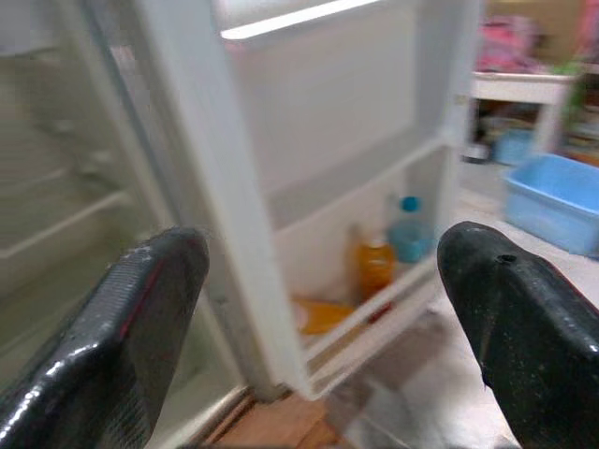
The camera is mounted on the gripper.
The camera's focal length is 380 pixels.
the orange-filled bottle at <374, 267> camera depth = 0.602 metres
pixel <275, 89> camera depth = 0.391 metres
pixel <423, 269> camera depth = 0.644 metres
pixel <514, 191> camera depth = 1.142 metres
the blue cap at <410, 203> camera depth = 0.598 metres
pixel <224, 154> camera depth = 0.332 metres
